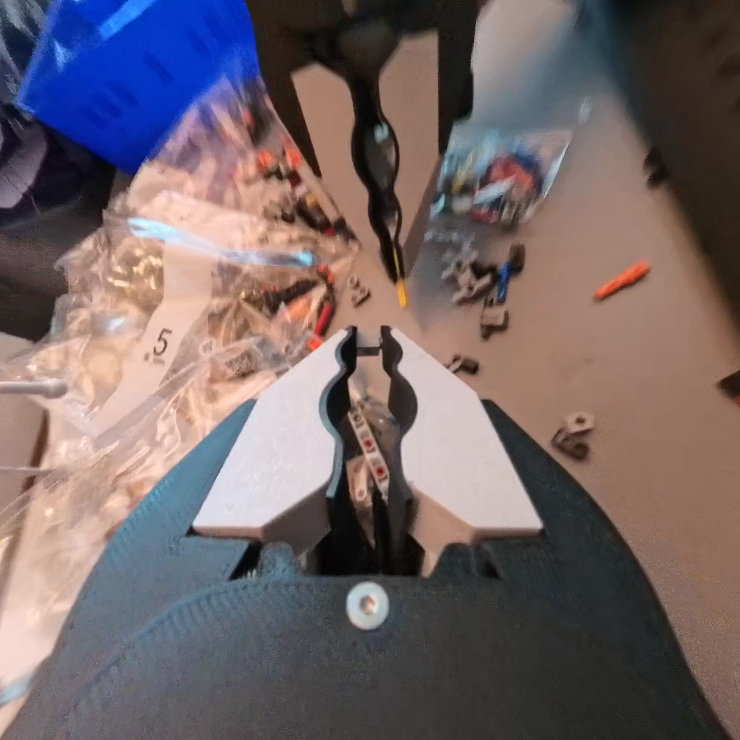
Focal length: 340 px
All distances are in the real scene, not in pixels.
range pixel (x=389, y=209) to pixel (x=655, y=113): 14.7 cm.
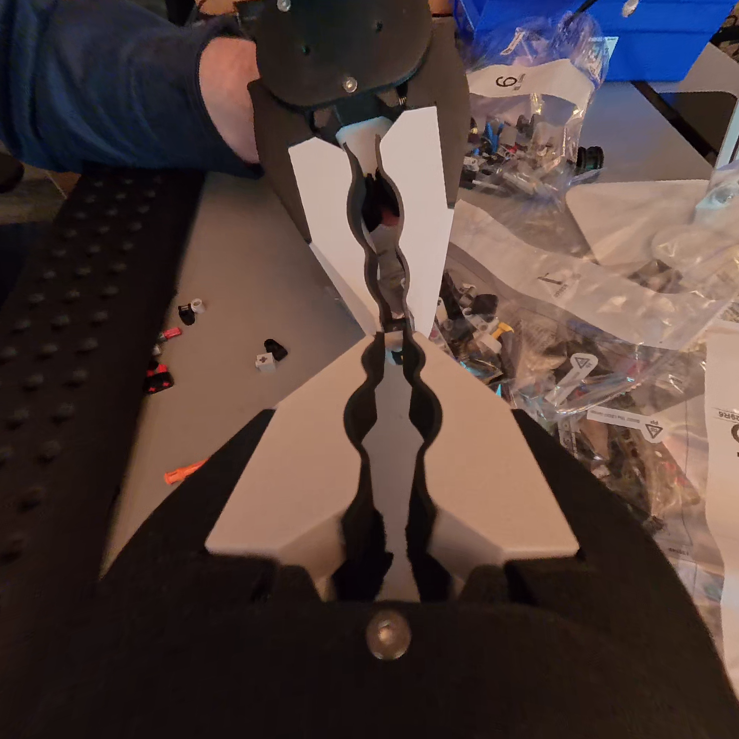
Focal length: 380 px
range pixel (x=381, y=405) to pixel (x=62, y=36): 33.2 cm.
